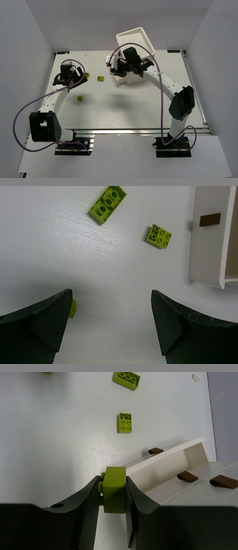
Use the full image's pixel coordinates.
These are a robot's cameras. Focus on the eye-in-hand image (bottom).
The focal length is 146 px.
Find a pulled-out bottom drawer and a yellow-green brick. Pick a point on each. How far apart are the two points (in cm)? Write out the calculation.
Pulled-out bottom drawer: at (175, 461), depth ~ 42.6 cm
Yellow-green brick: at (115, 498), depth ~ 13.1 cm
Gap across the image ~ 17.1 cm
Depth gap = 42.6 - 13.1 = 29.5 cm
Total distance = sqrt(gap across the image**2 + depth gap**2) = sqrt(17.1**2 + 29.5**2) = 34.1 cm
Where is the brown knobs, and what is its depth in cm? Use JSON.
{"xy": [187, 477], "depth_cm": 28.5}
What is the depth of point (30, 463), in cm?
31.6
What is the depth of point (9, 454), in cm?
30.5
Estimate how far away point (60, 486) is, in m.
0.333
